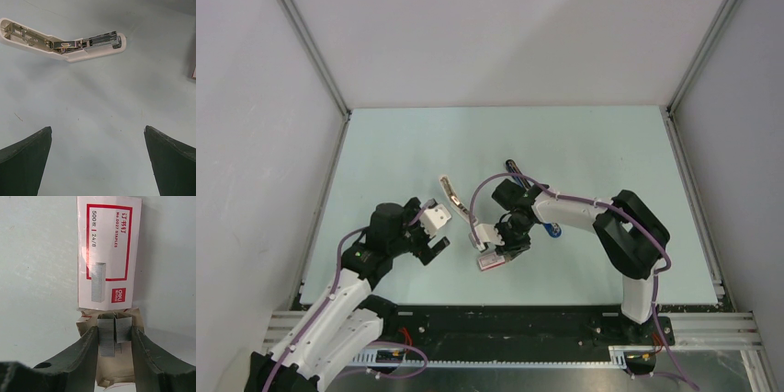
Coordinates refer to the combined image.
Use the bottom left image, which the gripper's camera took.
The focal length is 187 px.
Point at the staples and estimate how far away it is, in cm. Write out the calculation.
Position in the image: (106, 336)
Endpoints: (105, 314), (106, 356)
Apparent size = sqrt((106 - 105)^2 + (356 - 314)^2) = 42 px
Physical size ≈ 3.5 cm
Distance from the camera = focal length * physical size / apparent size = 187 * 3.5 / 42 = 15.6 cm
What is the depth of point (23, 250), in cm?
12.9
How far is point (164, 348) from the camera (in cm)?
15.8
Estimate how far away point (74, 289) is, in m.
0.14
